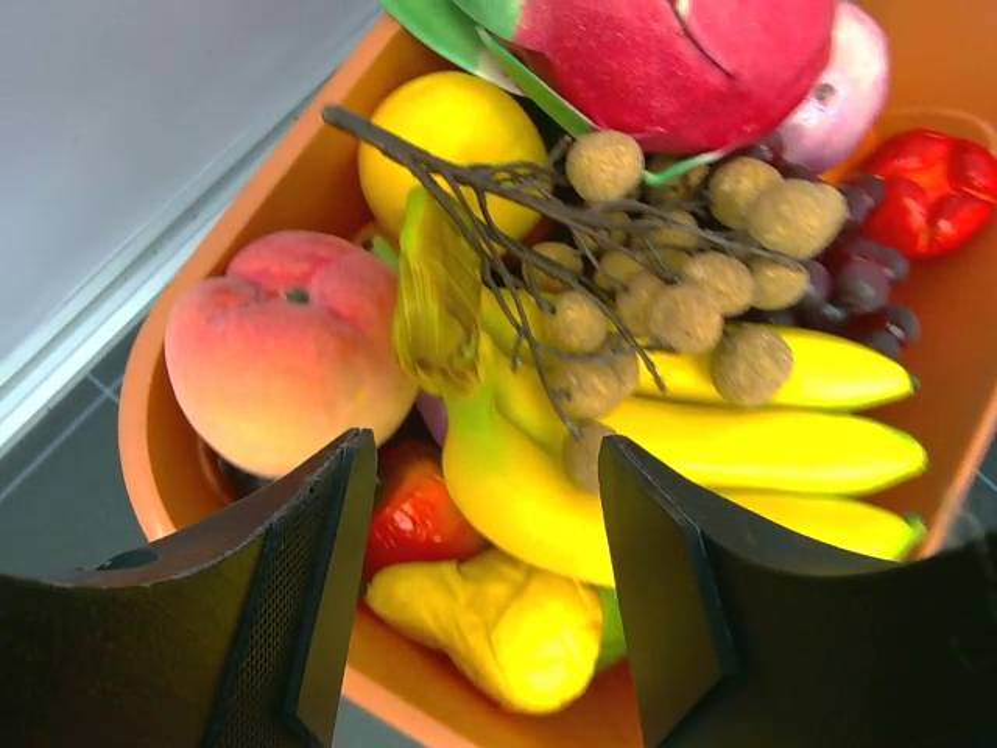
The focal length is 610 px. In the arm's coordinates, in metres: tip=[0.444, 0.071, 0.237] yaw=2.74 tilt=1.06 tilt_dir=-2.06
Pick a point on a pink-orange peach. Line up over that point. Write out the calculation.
Pink-orange peach: pixel (282, 362)
Spot straight below the gripper: (463, 460)
Error right in the image ≈ -0.055 m
Error up in the image ≈ 0.027 m
Image right, in the arm's axes = (cos(yaw), sin(yaw)) = (cos(2.74), sin(2.74)) = (-0.920, 0.391)
Image up, in the arm's axes = (-sin(yaw), cos(yaw)) = (-0.391, -0.920)
Move = error right · image right + error up · image up = -0.055 · (-0.920, 0.391) + 0.027 · (-0.391, -0.920) = (0.040, -0.046) m
Goal = tip + move = (0.444, 0.071) + (0.040, -0.046) = (0.484, 0.025) m
Length of the move = √(0.040² + (-0.046)²) = 0.061 m
Already lined up (within 0.02 m)? 0.061 ≥ 0.02, so no
